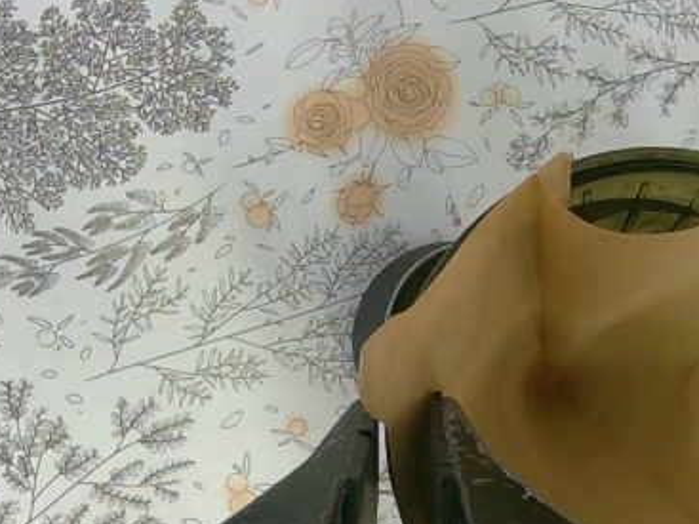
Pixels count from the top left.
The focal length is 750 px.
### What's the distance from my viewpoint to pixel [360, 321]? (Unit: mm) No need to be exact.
approximately 339 millimeters

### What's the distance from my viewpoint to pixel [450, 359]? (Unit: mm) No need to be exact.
approximately 141 millimeters

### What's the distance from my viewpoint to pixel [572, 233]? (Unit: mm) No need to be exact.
approximately 144 millimeters

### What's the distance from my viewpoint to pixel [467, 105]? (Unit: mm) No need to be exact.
approximately 351 millimeters

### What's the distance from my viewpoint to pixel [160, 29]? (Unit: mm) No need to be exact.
approximately 343 millimeters

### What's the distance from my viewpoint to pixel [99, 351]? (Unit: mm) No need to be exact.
approximately 337 millimeters

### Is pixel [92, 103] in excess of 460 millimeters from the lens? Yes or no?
no

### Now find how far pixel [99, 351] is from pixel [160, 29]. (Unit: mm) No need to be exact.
approximately 144 millimeters

